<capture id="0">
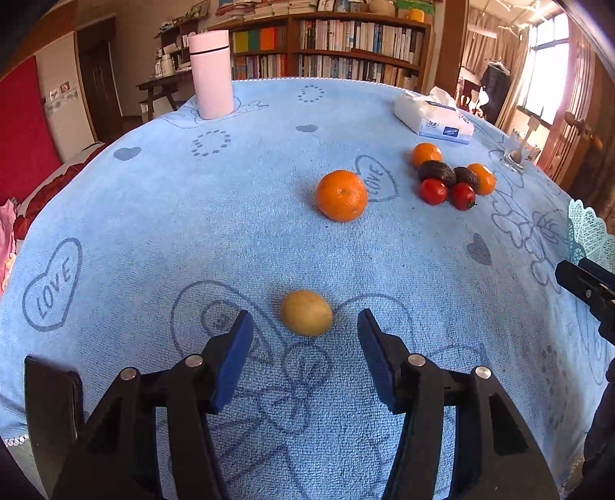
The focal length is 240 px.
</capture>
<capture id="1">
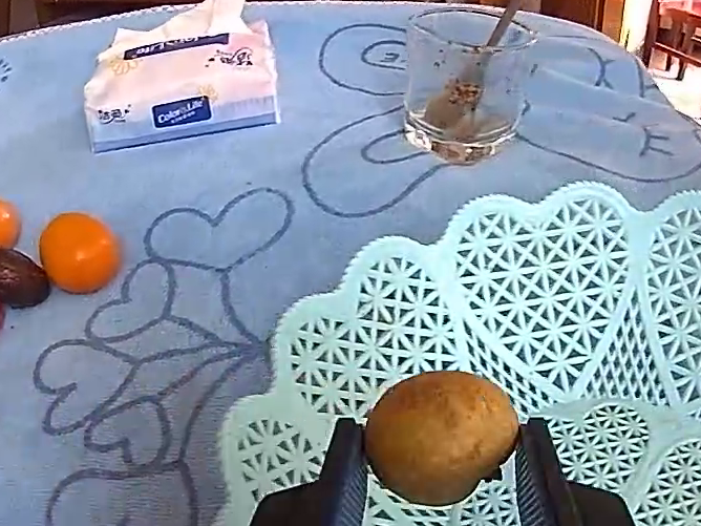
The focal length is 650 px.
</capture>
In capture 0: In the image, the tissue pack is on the right.
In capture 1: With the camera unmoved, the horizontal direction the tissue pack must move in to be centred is right.
